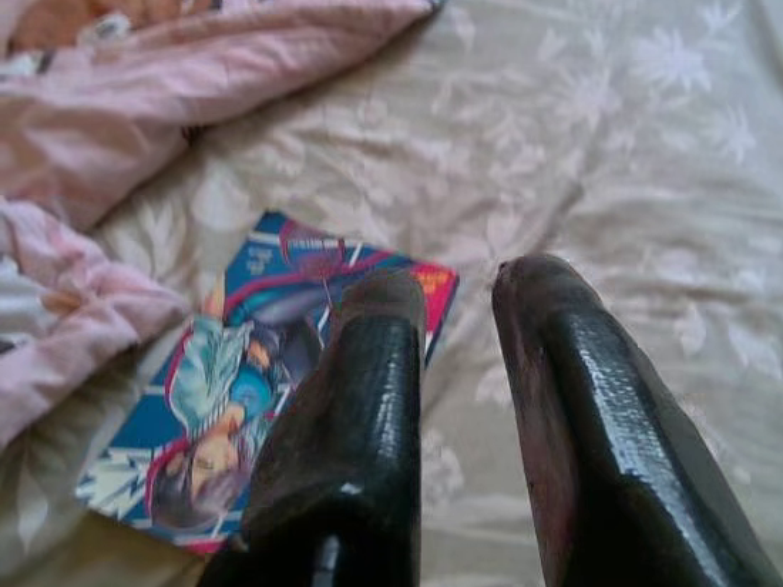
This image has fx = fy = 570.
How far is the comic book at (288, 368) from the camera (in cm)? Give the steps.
True span ~ 20.7 cm
Edge pixels: (170, 539), (374, 246)
Span in pixels = sqrt((374 - 170)**2 + (539 - 246)**2) = 357 px
Distance from the camera = focal length * true span / span in pixels = 570 * 20.7 / 357 = 33.1 cm
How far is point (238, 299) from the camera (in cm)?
36.8
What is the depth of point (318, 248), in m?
0.397
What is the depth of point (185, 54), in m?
0.465
